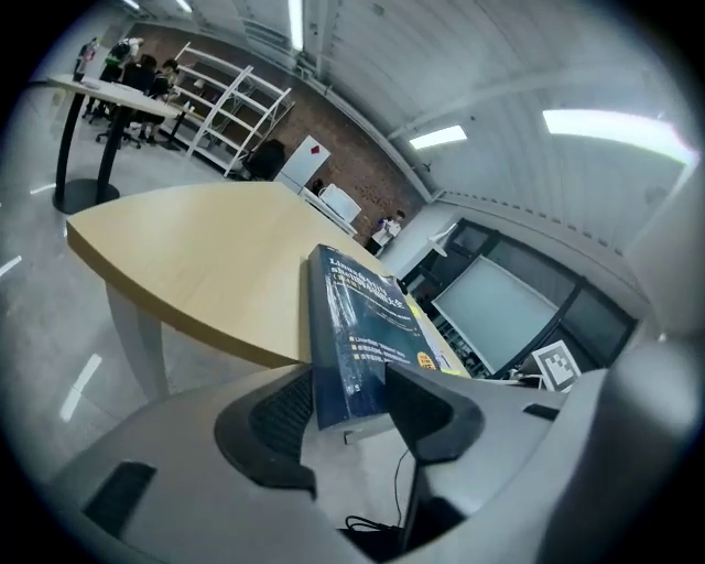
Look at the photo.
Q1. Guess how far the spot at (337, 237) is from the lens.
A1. Estimated at 0.71 m.

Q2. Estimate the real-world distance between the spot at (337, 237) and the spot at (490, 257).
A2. 3.09 m

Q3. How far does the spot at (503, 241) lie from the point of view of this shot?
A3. 2.31 m from the camera.

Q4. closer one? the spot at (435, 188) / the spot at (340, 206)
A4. The spot at (340, 206) is nearer.

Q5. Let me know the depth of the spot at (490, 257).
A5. It's 2.44 m away.

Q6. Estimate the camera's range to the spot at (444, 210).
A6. It's about 3.30 m away.

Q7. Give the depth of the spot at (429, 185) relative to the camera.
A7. I'd estimate 3.59 m.

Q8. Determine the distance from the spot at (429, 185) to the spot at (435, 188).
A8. About 0.19 m apart.

